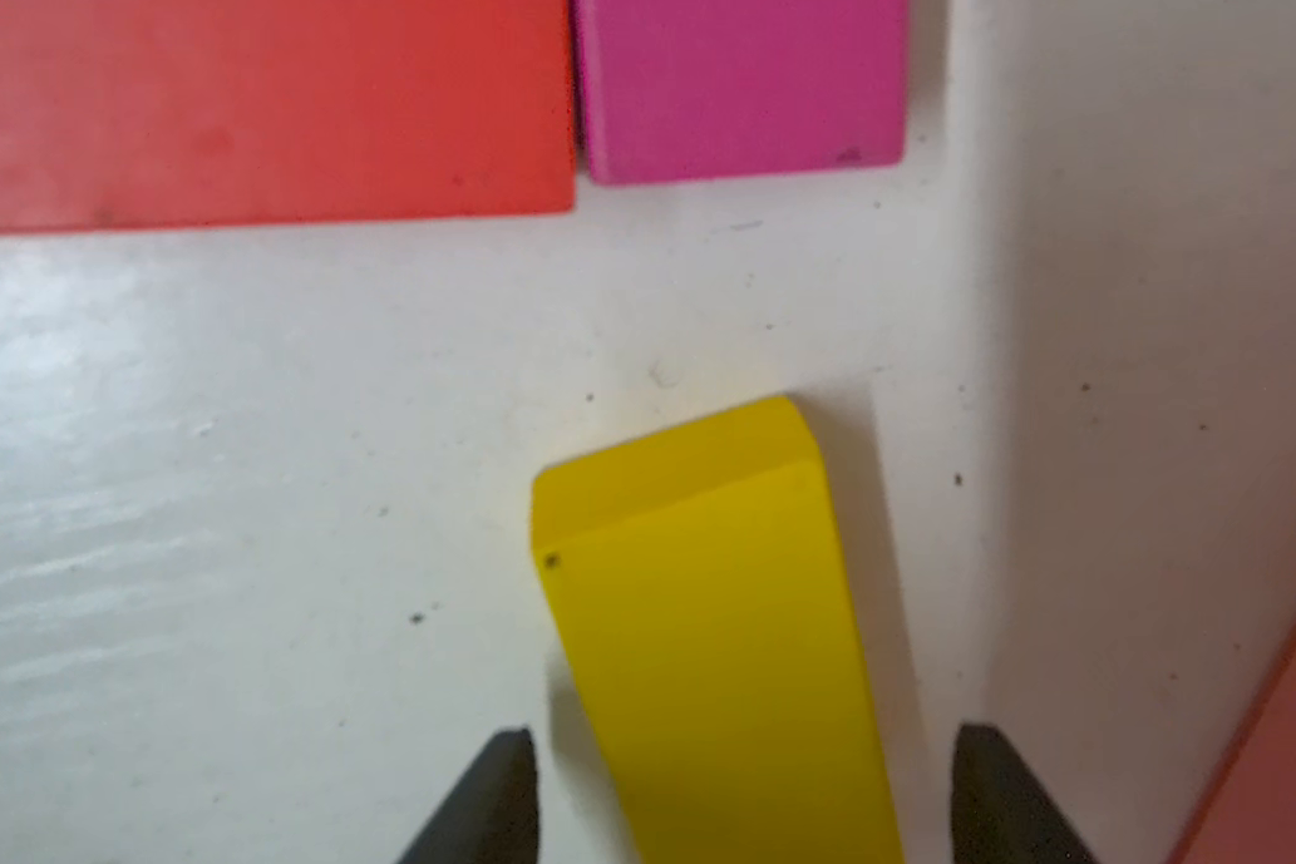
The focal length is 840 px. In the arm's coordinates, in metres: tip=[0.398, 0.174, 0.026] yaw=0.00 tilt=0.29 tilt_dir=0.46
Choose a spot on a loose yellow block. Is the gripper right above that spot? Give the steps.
Loose yellow block: at (725, 676)
Spot straight below the gripper: (734, 790)
Offset right in the picture ≈ -0.002 m
Offset up in the picture ≈ 0.015 m
Picture right, in the arm's axes = (cos(yaw), sin(yaw)) = (cos(0.00), sin(0.00)) = (1.000, 0.000)
Picture up, in the arm's axes = (-sin(yaw), cos(yaw)) = (0.000, 1.000)
Move = offset right × picture right + offset up × picture up = -0.002 × (1.000, 0.000) + 0.015 × (0.000, 1.000) = (-0.002, 0.015) m
New position = tip + move = (0.398, 0.174) + (-0.002, 0.015) = (0.396, 0.189) m
Length of the move = √((-0.002)² + 0.015²) = 0.015 m
Lined up (within 0.02 m)? 0.015 < 0.02, so yes
